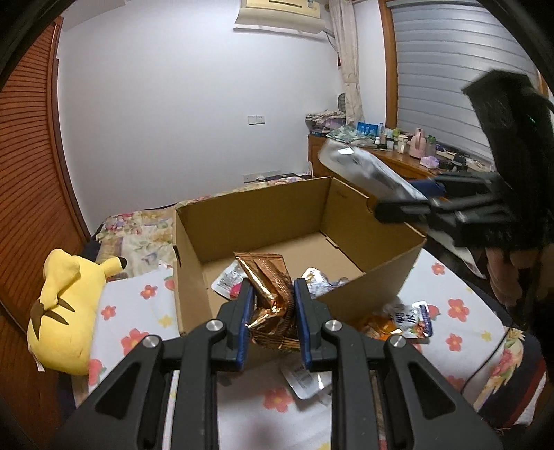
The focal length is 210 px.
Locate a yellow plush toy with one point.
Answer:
(62, 305)

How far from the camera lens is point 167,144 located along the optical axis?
1652mm

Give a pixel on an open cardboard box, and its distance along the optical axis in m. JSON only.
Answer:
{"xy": [249, 225], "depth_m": 0.391}

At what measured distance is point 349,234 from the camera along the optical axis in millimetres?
384

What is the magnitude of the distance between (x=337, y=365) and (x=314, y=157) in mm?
2333

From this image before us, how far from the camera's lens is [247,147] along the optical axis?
2.002 meters

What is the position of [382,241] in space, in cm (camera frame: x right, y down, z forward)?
(17.3, 1.9, 31.1)

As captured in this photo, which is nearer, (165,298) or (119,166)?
(165,298)

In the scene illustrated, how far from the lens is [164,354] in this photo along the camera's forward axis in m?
0.061

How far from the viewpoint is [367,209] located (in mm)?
334

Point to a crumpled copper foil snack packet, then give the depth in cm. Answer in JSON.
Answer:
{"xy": [268, 277], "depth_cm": 11.6}

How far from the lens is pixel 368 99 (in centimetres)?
168.7

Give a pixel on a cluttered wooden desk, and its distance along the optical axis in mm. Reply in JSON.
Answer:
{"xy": [398, 152], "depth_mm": 1468}

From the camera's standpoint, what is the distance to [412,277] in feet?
1.106

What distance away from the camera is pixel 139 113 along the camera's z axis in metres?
1.378

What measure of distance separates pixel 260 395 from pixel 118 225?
1.219 meters

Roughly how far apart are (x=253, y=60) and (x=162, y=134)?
1.100 metres

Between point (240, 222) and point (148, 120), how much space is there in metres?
1.786

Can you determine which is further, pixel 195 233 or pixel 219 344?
pixel 195 233

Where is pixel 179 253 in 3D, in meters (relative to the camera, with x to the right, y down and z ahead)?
(-0.119, 0.029, 0.243)

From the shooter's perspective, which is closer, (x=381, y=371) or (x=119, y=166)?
(x=381, y=371)

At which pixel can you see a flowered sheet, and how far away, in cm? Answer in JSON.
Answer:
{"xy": [139, 305], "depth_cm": 29.8}
